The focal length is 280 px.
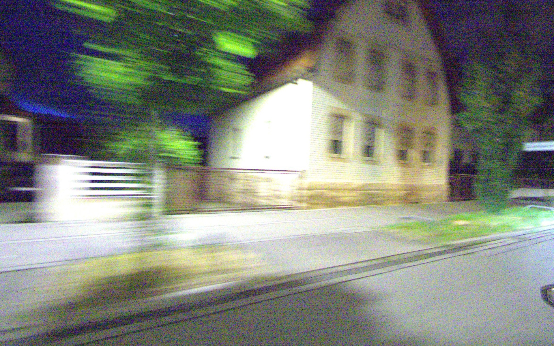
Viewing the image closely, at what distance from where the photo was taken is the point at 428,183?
1408 cm

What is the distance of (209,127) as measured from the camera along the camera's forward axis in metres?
19.4

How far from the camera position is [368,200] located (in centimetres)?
1192

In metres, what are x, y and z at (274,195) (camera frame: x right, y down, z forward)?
(-0.17, 0.69, 9.85)

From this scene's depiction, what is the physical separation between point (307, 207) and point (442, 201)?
8005 millimetres

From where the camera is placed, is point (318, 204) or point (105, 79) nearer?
point (105, 79)

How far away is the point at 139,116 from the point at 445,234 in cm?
675

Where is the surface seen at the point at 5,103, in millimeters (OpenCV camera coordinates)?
(-14275, -3596, 14846)

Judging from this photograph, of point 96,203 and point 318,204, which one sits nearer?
point 96,203

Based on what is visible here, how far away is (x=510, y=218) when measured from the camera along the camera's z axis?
28.2 ft

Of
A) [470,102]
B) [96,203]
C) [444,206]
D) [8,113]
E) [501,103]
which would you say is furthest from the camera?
[8,113]

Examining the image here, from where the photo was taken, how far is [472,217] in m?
9.00

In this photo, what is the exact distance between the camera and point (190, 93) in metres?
3.81

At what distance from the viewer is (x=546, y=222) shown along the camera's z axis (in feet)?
29.7

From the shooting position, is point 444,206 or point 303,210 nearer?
point 303,210

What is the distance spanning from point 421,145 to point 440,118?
1.85 metres

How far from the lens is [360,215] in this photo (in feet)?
29.6

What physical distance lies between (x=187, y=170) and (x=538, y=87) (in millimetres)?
10389

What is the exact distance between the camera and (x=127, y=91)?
366 cm

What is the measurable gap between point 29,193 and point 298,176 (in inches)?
374

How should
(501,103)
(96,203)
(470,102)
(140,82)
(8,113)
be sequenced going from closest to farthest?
(140,82), (96,203), (501,103), (470,102), (8,113)

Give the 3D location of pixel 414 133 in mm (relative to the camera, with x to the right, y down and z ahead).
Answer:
(6419, -1890, 13461)

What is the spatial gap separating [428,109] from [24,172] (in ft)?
55.7
